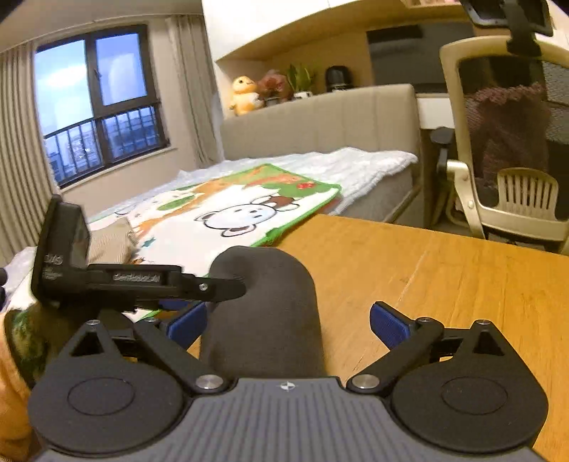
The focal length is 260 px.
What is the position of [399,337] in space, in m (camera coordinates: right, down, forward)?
(0.046, 0.040, 0.101)

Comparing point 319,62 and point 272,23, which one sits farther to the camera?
point 319,62

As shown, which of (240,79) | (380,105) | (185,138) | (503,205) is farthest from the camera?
(185,138)

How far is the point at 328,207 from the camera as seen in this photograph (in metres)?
0.577

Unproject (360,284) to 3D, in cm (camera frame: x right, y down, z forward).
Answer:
(8.9, 5.1, 32.0)

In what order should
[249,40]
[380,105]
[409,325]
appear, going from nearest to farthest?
[409,325] → [380,105] → [249,40]

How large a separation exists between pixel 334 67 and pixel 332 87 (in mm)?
163

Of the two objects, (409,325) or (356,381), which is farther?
(409,325)

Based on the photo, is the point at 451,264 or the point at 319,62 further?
the point at 319,62

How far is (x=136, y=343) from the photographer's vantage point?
0.075m

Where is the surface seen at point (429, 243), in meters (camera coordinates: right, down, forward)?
(0.217, 0.000, 0.371)

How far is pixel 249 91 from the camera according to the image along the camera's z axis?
1875 millimetres

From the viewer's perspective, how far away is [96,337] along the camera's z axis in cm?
6.9

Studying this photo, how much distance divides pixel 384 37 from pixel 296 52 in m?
0.762

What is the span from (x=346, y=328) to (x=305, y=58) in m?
2.128

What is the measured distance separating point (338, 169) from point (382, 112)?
0.522m

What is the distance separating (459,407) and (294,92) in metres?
2.122

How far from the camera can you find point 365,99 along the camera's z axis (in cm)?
118.3

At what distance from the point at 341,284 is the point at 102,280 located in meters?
0.264

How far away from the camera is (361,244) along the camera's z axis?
408 mm

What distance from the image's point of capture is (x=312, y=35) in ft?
4.721

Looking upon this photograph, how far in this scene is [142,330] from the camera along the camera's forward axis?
76mm

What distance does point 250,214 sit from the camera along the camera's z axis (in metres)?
0.592
